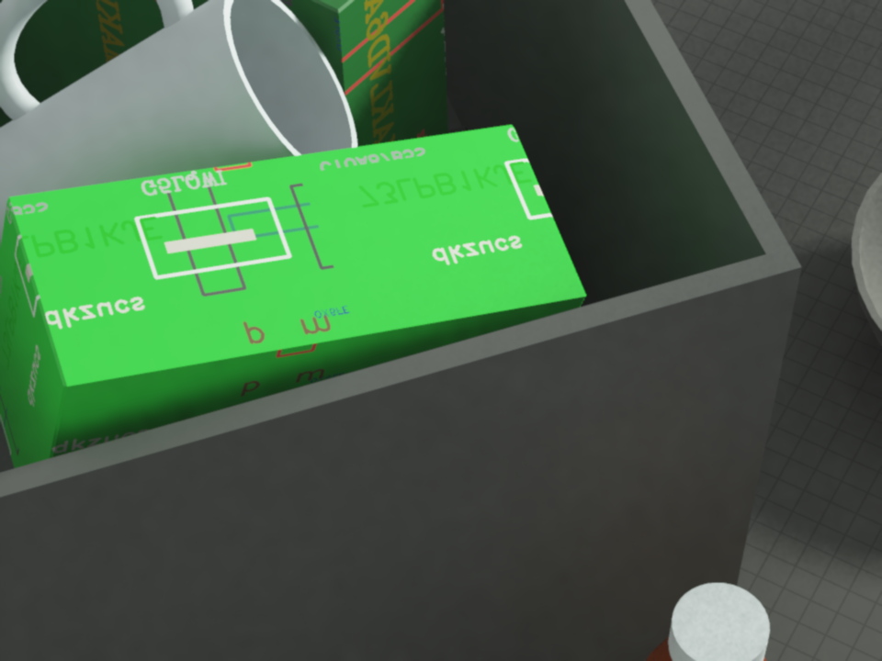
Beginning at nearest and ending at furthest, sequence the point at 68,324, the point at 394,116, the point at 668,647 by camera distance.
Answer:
the point at 68,324 < the point at 668,647 < the point at 394,116

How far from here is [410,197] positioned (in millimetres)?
739

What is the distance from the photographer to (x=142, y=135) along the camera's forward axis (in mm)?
747

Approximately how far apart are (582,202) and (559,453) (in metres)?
0.165

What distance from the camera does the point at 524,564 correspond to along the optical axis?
813 millimetres

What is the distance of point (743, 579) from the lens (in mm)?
921

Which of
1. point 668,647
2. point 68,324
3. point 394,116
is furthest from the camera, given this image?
point 394,116

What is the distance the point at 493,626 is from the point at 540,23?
0.728 ft

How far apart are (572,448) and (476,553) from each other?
0.055 m

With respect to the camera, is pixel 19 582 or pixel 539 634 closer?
pixel 19 582

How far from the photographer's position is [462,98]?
1.037m

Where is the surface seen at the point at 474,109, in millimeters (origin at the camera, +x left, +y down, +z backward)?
(-14, -92, -1023)

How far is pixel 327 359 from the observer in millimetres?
713

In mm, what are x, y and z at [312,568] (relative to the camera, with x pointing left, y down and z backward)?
(40, 75, -768)

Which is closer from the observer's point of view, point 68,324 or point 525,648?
point 68,324

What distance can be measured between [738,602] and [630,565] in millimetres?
88

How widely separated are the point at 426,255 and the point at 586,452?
0.294 feet

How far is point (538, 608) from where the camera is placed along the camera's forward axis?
841 millimetres

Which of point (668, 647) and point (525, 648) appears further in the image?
point (525, 648)

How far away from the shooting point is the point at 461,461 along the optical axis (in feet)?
2.459

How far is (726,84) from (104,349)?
1.503 ft

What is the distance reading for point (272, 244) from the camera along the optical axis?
2.354 feet

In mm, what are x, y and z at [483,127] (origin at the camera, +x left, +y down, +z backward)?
(-18, -84, -1016)
